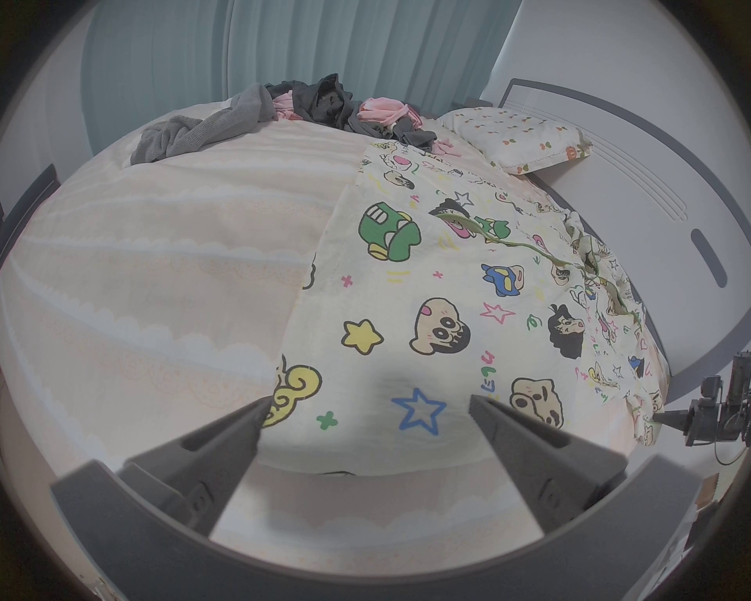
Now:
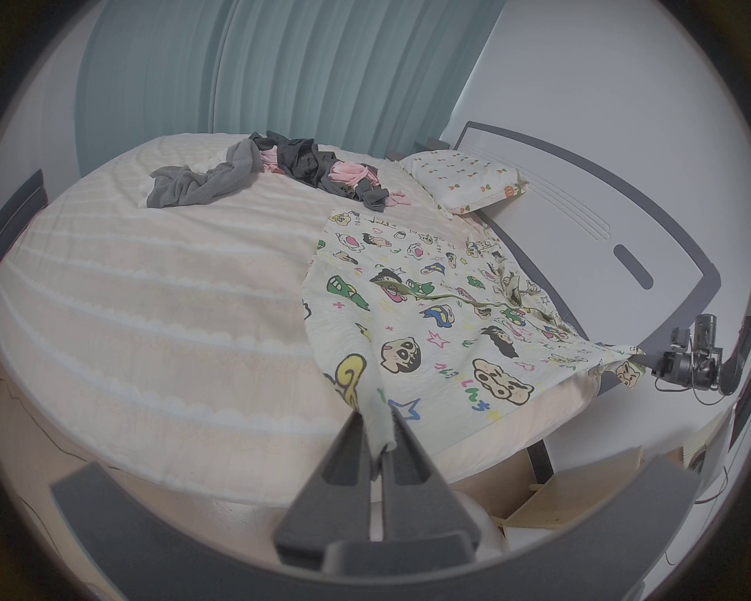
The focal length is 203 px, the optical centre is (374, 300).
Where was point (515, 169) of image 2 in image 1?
[576, 128]
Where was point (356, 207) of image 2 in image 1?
[395, 150]
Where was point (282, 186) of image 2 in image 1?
[298, 129]
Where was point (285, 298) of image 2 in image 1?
[281, 260]
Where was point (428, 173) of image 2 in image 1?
[475, 128]
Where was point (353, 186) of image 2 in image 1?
[390, 125]
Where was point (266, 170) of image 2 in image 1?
[280, 117]
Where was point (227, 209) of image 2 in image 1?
[220, 152]
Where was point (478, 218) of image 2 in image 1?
[535, 183]
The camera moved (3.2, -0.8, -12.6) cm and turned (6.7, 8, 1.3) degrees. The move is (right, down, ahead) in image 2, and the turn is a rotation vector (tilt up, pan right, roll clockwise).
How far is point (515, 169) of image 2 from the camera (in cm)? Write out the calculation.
Same point in image 1: (576, 128)
Lens distortion: too large to triangulate
Depth by eye ≈ 66.0 cm
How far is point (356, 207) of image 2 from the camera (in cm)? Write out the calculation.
Same point in image 1: (395, 150)
Lens distortion: too large to triangulate
Depth by eye ≈ 48.6 cm
